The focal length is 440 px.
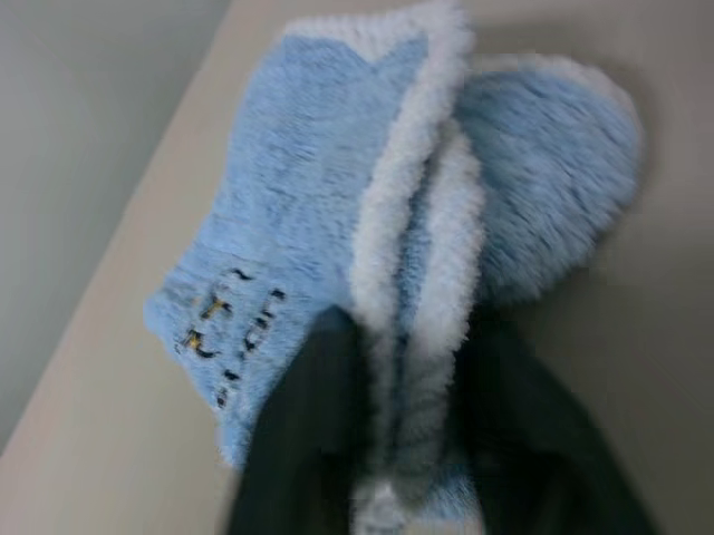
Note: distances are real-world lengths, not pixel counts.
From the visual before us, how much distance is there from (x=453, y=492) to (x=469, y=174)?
0.055m

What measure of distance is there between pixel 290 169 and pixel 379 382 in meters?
0.067

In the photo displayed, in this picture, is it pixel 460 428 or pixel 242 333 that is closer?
pixel 460 428

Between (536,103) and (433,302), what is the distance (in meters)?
0.044

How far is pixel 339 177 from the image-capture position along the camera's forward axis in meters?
0.101

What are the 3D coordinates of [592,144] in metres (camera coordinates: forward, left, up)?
(0.079, -0.044, 0.023)

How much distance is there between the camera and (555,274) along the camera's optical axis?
0.082 metres

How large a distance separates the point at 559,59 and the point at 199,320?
0.387 feet

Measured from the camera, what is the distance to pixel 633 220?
84 mm

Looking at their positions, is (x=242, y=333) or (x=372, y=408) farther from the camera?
(x=242, y=333)

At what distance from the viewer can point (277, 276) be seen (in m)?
0.121

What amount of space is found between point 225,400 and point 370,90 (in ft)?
0.290

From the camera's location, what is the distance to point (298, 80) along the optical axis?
0.397 feet

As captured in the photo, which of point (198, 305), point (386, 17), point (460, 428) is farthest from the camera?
point (198, 305)

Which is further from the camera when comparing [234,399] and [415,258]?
[234,399]

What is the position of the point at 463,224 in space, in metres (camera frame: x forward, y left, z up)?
(0.072, -0.018, 0.007)

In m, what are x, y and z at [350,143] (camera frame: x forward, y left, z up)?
(0.101, 0.000, 0.029)

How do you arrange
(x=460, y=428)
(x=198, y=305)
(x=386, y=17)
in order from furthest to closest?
(x=198, y=305) → (x=386, y=17) → (x=460, y=428)

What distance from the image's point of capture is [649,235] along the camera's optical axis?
0.081 m

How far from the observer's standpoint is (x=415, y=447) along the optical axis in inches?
2.93

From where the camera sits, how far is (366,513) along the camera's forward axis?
0.254 feet

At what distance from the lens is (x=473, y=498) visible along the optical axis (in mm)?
72
